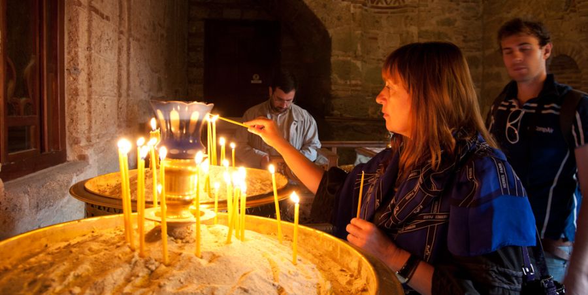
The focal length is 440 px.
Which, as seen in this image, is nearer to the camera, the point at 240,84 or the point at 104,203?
the point at 104,203

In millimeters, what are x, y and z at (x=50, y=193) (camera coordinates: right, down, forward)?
(-1183, 226, 2119)

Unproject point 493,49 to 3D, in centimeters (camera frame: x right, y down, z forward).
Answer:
(325, -160, 710)

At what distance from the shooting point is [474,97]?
148 cm

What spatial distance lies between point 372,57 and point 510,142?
5.51 m

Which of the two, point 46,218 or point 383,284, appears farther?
point 46,218

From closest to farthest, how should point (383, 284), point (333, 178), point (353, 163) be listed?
point (383, 284)
point (333, 178)
point (353, 163)

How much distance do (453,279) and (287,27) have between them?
816cm

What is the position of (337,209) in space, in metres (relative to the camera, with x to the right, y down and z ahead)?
(0.18, 0.26, 1.85)

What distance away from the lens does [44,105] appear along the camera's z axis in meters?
2.26

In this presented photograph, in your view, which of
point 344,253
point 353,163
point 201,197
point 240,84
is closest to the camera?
point 344,253

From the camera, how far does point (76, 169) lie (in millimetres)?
2496

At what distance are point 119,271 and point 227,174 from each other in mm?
332

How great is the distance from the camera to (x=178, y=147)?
949mm

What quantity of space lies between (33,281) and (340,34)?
6917 mm

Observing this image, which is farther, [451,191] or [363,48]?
[363,48]

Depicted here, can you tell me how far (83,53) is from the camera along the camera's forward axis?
2.67m

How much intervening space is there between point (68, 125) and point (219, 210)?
5.09ft

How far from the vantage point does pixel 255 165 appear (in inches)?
154

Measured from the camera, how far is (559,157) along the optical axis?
2.12 metres

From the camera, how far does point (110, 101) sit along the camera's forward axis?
3289 millimetres

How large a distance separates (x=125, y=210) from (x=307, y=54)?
313 inches

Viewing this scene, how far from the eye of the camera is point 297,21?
26.1 ft
